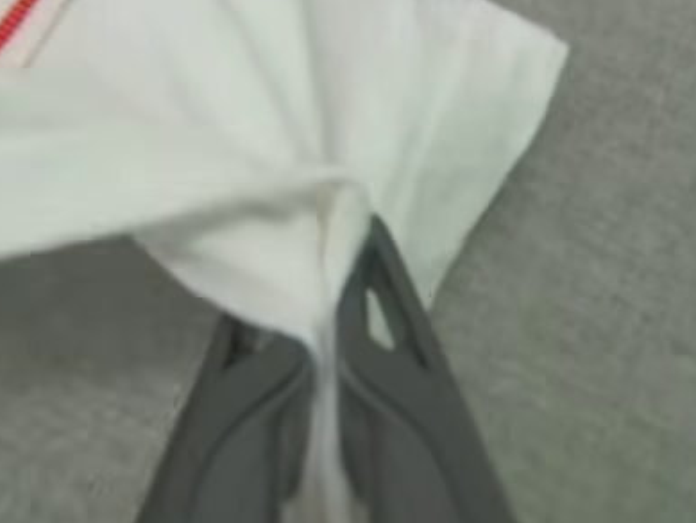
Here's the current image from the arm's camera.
Operator: How much distance separates the camera from pixel (x=535, y=511) (metres)?
Robot: 0.135 m
Operator: Where along the depth axis is pixel (x=673, y=307), counting from the camera (metres)?
Robot: 0.148 m
Operator: Any idea how far pixel (x=535, y=511) is from pixel (x=559, y=418) (metres)?
Robot: 0.015 m
Operator: Distance, pixel (x=127, y=310) to pixel (x=673, y=307) (metres)?
Robot: 0.089 m
Operator: Tell me how far into the scene pixel (x=587, y=380) sits, measured from the camera. Give it in metres.
Robot: 0.142 m
Operator: What's the depth of pixel (x=489, y=217) in this frame (metres)?
Robot: 0.147 m
